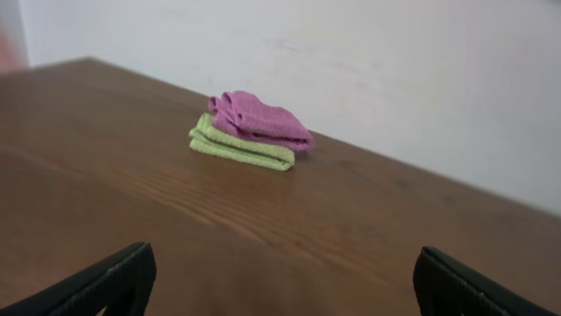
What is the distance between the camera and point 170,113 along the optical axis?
1.729 feet

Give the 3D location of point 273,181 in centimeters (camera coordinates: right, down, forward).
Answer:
(-1.4, 3.4, 42.8)

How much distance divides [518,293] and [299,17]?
574mm

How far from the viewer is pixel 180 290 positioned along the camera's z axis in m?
0.25

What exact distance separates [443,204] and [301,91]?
1.193 feet

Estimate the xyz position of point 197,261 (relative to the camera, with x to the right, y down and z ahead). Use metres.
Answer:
(-0.084, 0.101, 0.280)

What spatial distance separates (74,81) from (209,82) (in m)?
0.26

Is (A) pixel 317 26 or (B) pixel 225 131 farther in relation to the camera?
(A) pixel 317 26

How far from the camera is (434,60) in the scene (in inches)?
22.20

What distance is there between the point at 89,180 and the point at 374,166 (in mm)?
470

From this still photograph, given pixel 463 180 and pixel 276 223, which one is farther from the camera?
pixel 463 180

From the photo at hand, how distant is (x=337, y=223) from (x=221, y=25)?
1.590ft

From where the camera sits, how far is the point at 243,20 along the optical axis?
0.60m

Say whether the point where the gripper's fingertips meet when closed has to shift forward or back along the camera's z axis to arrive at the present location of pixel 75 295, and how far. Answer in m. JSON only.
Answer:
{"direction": "back", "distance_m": 0.034}

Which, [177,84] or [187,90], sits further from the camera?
[177,84]

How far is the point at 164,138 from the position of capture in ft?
1.47

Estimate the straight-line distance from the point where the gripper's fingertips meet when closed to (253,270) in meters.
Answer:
0.21

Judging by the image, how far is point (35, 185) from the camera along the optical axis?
30.5 cm

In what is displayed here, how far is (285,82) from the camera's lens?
638 millimetres

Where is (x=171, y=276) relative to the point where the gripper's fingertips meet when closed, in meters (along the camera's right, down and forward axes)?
(-0.101, 0.074, 0.164)

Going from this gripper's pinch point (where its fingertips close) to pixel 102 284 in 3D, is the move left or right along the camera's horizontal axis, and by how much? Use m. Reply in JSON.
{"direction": "left", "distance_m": 0.043}

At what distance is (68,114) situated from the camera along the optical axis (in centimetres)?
43.6

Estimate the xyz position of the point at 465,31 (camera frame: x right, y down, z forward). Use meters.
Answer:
(0.348, -0.241, 0.534)

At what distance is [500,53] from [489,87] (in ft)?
0.21

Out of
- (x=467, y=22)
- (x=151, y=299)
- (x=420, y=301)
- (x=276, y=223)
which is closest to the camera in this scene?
(x=420, y=301)

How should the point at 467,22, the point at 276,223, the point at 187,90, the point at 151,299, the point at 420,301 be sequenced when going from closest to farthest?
the point at 420,301 < the point at 151,299 < the point at 276,223 < the point at 467,22 < the point at 187,90

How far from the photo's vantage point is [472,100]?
580 mm
